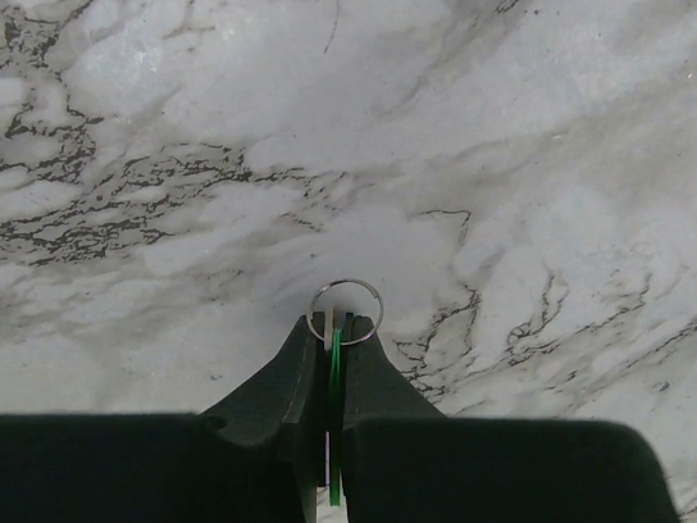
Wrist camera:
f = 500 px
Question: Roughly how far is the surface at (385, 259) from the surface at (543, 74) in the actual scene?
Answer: roughly 0.064 m

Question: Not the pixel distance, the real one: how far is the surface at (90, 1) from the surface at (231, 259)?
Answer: roughly 0.069 m

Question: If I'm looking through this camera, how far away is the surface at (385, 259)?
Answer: roughly 0.145 m

